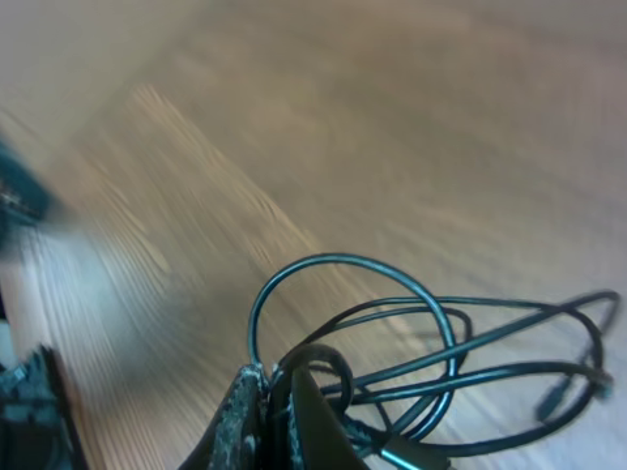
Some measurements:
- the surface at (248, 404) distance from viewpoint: 7.3 cm
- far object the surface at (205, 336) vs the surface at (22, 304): the surface at (22, 304)
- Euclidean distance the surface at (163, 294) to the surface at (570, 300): 45.3 cm
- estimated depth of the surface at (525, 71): 51.3 cm
